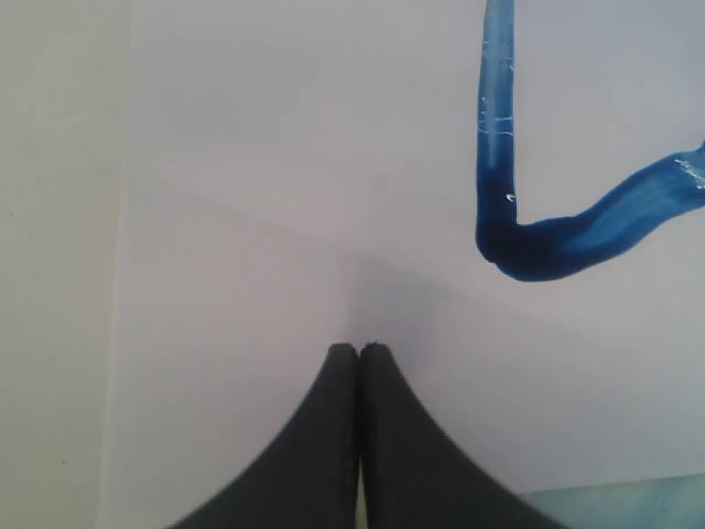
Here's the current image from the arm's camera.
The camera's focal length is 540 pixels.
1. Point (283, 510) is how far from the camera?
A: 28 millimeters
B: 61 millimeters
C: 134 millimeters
B
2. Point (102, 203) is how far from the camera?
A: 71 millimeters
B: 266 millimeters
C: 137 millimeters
C
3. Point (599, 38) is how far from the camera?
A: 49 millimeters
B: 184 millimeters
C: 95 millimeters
B
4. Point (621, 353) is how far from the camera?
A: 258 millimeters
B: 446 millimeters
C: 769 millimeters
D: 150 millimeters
D
